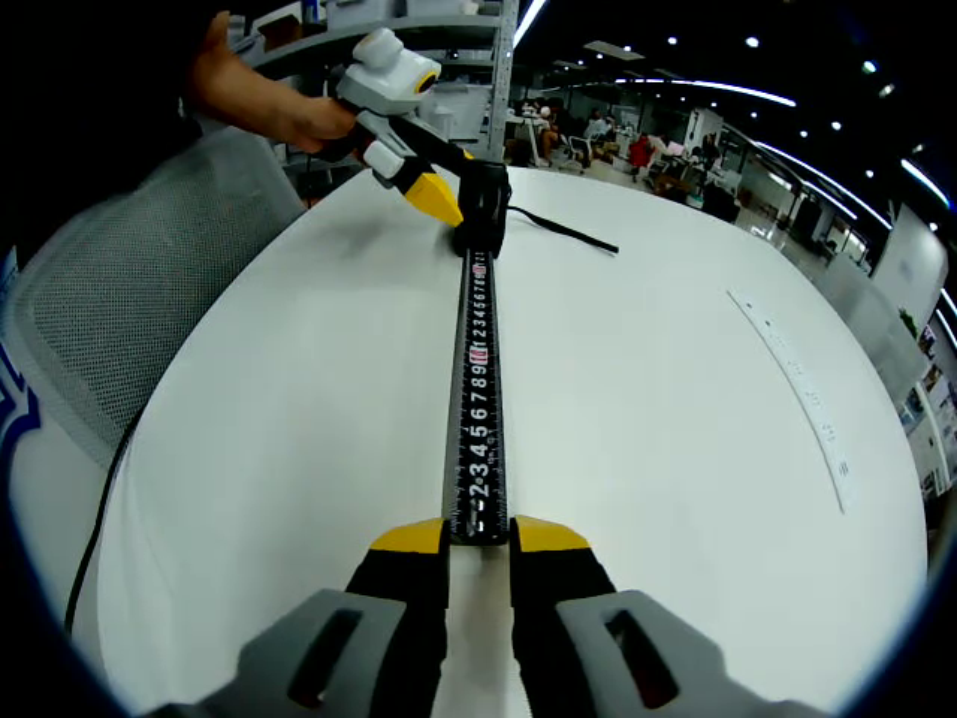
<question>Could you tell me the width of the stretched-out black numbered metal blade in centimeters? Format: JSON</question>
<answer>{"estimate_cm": 2.5}</answer>
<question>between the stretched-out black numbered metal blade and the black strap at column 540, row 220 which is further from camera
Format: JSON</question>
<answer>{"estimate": "black strap"}</answer>
